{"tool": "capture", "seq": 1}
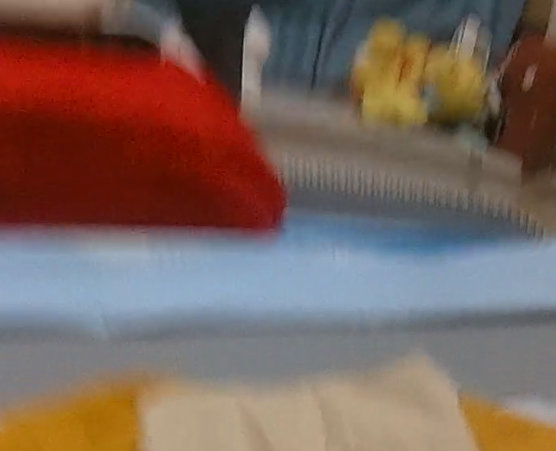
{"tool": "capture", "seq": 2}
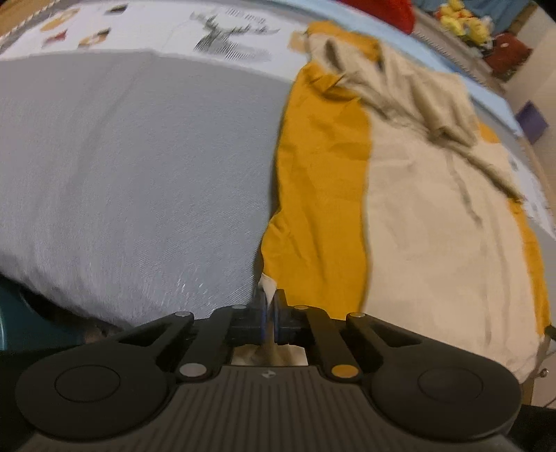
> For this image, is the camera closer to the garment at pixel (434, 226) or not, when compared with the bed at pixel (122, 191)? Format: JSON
{"estimate": false}
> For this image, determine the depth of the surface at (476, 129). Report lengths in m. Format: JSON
{"estimate_m": 0.369}
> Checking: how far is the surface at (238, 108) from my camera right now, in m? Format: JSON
{"estimate_m": 0.281}
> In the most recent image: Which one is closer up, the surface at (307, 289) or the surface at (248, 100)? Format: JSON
{"estimate": "surface at (307, 289)"}
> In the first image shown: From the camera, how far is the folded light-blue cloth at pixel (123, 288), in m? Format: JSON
{"estimate_m": 0.691}
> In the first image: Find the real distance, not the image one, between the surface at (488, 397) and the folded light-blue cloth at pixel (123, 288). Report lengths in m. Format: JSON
{"estimate_m": 0.449}
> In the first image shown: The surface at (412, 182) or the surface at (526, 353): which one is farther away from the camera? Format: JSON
{"estimate": "surface at (412, 182)"}
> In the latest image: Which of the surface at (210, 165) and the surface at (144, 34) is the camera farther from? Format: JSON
{"estimate": "surface at (144, 34)"}
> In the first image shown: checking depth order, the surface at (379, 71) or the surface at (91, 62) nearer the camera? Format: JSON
{"estimate": "surface at (91, 62)"}
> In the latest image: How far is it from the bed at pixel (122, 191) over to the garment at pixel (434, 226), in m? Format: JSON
{"estimate_m": 0.344}
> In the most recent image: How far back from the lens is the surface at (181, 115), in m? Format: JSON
{"estimate_m": 0.256}
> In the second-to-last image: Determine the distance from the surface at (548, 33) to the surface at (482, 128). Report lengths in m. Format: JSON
{"estimate_m": 0.399}
